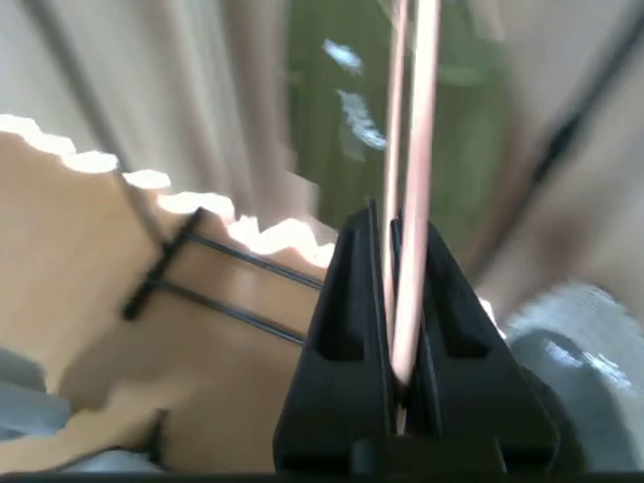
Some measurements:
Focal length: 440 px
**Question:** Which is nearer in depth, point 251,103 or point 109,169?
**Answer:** point 251,103

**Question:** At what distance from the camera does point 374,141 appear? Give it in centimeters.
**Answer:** 53.3

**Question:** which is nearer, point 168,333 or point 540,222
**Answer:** point 540,222

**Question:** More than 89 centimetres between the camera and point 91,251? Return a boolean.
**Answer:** true

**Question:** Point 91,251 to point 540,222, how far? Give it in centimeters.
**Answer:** 121.6

